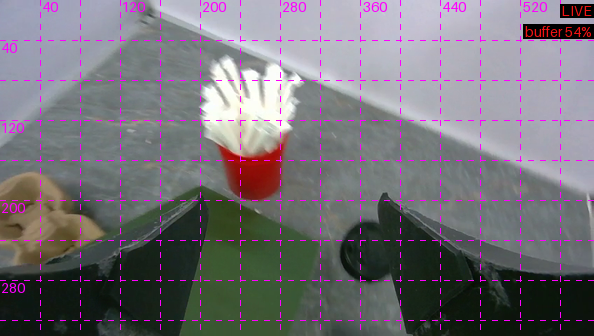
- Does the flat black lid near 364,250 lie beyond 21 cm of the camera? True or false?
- true
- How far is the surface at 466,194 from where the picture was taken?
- 61.1 cm
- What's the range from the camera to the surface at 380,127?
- 67.7 cm
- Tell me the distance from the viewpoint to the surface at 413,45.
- 58.2 cm
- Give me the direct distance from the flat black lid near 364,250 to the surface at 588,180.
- 52.9 cm
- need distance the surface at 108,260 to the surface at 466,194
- 66.6 cm
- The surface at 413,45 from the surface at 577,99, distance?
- 29.2 cm
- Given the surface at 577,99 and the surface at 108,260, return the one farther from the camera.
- the surface at 577,99
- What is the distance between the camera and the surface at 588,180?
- 62.7 cm
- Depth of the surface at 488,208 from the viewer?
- 60.1 cm
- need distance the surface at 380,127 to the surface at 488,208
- 27.1 cm
